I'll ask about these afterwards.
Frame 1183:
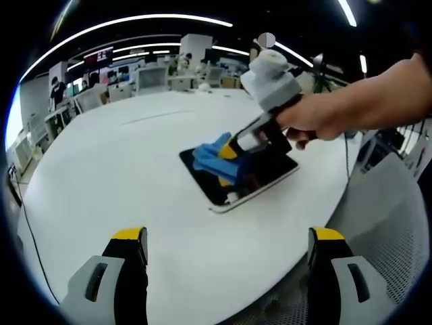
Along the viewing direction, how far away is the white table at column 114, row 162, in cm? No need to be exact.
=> I'd say 25 cm.
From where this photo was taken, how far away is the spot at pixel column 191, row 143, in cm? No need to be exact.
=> Roughly 34 cm from the viewpoint.
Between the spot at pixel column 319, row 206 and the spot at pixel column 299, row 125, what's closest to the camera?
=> The spot at pixel column 299, row 125 is closest.
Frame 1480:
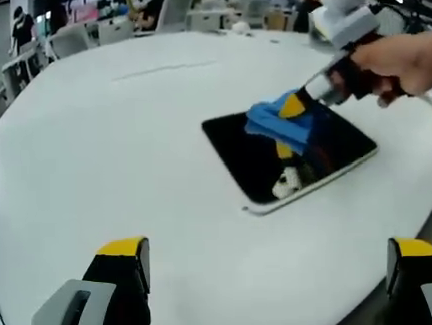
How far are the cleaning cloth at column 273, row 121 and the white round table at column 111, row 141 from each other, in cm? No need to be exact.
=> Straight line: 23 cm.
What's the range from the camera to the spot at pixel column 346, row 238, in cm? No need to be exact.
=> That's 17 cm.
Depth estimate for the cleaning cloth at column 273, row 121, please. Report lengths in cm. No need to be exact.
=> Roughly 28 cm.
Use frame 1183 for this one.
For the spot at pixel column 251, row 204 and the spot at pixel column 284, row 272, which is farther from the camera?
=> The spot at pixel column 251, row 204 is deeper.
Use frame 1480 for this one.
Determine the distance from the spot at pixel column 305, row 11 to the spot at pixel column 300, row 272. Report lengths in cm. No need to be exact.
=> approx 177 cm
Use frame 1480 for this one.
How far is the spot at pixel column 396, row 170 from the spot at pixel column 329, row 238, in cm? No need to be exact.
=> They're about 17 cm apart.
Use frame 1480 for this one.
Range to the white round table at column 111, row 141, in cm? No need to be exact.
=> 28 cm.
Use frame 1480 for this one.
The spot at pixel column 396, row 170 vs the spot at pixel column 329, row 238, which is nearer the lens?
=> I'd say the spot at pixel column 329, row 238.
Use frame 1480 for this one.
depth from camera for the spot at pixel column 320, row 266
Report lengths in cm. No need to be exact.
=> Estimated at 15 cm.
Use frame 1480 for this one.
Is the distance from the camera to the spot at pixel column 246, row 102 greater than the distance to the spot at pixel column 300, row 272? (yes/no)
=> Yes
